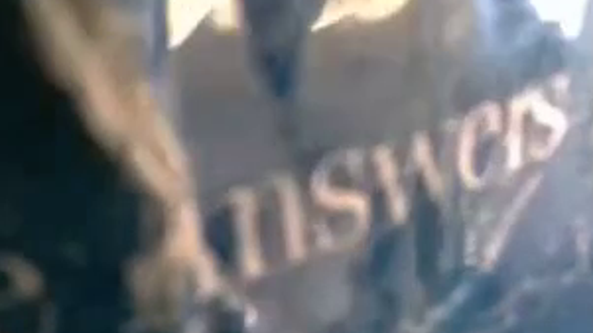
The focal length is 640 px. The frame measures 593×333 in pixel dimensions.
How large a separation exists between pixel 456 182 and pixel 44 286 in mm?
39

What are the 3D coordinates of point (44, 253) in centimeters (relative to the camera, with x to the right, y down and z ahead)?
(-2.0, 0.7, 5.0)

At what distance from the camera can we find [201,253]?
5.4cm

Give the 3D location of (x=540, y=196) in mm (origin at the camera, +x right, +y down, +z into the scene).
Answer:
(25, 3, 66)

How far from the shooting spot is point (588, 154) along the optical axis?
0.225 feet

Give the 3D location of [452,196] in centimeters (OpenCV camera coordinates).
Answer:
(1.5, 0.3, 6.2)

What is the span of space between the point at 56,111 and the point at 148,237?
12 millimetres

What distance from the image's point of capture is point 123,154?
0.169 feet

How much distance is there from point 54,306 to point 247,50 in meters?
0.027

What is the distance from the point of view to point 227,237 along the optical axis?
5.5 centimetres

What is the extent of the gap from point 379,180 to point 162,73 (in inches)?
0.86

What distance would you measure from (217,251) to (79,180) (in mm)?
13

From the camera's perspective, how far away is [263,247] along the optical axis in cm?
5.6

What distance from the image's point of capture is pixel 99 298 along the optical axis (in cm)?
5.1

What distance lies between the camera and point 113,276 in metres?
0.052

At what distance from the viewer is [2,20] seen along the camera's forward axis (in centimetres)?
4.8

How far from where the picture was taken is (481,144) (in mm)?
64

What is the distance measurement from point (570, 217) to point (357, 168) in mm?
24
